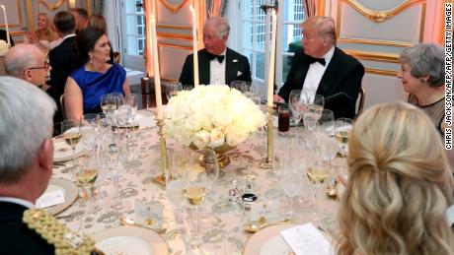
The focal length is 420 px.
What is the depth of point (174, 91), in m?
2.729
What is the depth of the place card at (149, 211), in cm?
148.3
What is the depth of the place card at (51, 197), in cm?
163.2
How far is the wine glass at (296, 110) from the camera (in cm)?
231.2
